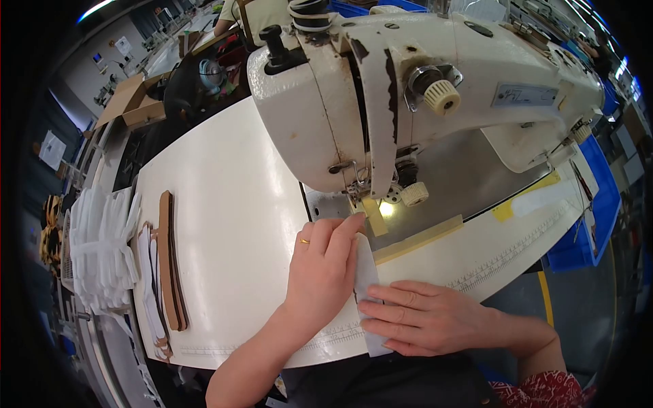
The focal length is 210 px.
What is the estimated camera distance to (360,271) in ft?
0.829

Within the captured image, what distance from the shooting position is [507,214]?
24.7cm

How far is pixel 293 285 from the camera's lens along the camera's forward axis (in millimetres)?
211

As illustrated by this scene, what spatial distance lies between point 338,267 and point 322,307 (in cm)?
4.6

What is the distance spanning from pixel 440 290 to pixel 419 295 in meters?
0.029

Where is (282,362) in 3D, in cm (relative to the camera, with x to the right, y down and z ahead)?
(-7.3, 19.1, 19.4)

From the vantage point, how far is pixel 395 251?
0.842 ft

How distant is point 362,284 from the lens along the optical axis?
24.5cm

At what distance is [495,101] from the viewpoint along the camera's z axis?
0.098m

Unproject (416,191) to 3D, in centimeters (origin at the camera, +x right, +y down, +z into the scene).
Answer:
(5.2, -0.9, 14.1)

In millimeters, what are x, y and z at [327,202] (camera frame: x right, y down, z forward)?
(-22, -4, 291)

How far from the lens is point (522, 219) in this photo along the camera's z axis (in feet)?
0.790

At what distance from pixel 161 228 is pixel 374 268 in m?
0.420

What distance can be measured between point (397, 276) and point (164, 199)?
1.558 ft

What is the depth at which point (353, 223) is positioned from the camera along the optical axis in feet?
0.719

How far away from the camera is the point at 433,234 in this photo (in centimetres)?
25.7
